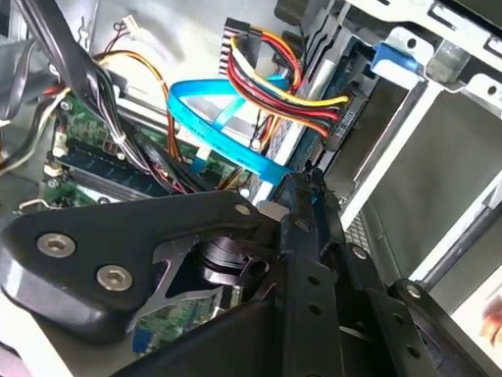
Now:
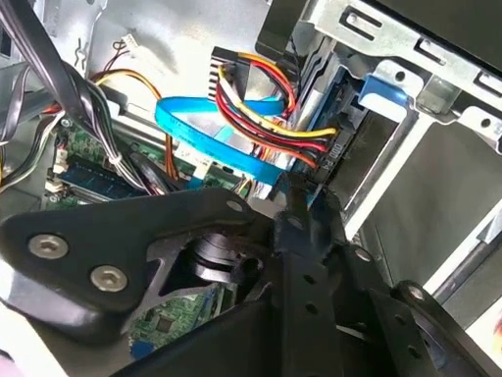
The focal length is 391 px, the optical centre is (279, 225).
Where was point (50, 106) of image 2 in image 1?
[51, 87]
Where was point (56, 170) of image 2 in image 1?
[56, 153]
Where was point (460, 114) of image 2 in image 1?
[466, 83]
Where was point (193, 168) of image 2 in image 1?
[195, 149]
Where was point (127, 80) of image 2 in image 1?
[129, 62]
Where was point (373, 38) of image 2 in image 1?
[388, 3]
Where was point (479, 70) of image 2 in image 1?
[489, 35]
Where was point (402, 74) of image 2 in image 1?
[413, 41]
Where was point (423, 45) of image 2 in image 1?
[436, 10]
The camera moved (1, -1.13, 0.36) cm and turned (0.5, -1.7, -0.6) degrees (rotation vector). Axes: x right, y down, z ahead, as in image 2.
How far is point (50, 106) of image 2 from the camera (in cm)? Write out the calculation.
In image 1: (51, 87)
Lens distortion: small
Corrected for the turn = (51, 87) rotated by (-0.5, 1.7, 0.6) degrees = (68, 91)
Parallax in x = 68 - 50 = 18 px
Pixels from centre = 68 - 279 = -211 px
Depth = (focal length * move right - pixels from centre * move ahead) / parallax = (391 * 1 - (-211) * 0.36) / 18 = (391 - (-75.96)) / 18 = 466.96 / 18 = 25.9 cm
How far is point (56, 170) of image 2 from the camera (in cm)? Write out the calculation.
In image 1: (56, 153)
Lens distortion: small
Corrected for the turn = (56, 153) rotated by (-0.5, 1.7, 0.6) degrees = (72, 155)
Parallax in x = 72 - 56 = 16 px
Pixels from centre = 72 - 279 = -207 px
Depth = (focal length * move right - pixels from centre * move ahead) / parallax = (391 * 1 - (-207) * 0.36) / 16 = (391 - (-74.52)) / 16 = 465.52 / 16 = 29.1 cm
